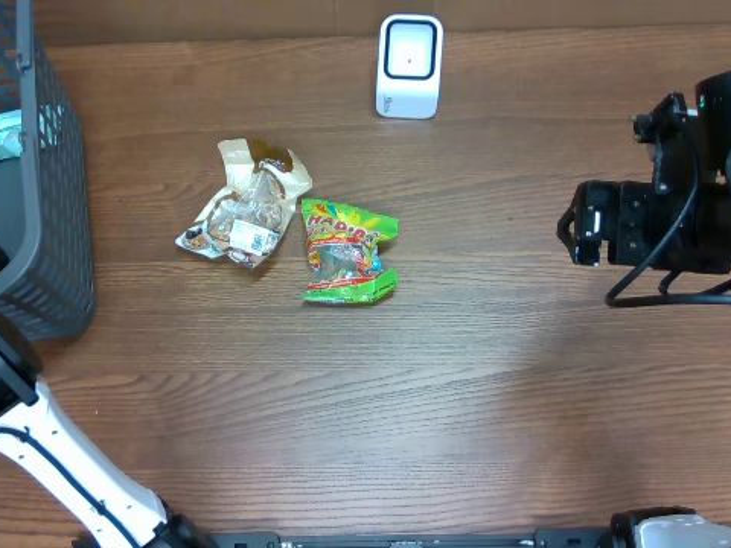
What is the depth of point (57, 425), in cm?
61.5
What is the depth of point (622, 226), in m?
0.539
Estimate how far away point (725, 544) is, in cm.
52.5
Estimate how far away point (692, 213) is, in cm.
50.0
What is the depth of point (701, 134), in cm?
47.4
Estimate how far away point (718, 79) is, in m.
0.453
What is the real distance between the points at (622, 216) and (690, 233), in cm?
5.4
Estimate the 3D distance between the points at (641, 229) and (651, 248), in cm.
1.7
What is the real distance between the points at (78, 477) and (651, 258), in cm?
52.6
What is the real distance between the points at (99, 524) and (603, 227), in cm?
52.3
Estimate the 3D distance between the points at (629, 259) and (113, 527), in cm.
51.9
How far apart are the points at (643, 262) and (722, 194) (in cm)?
8.9
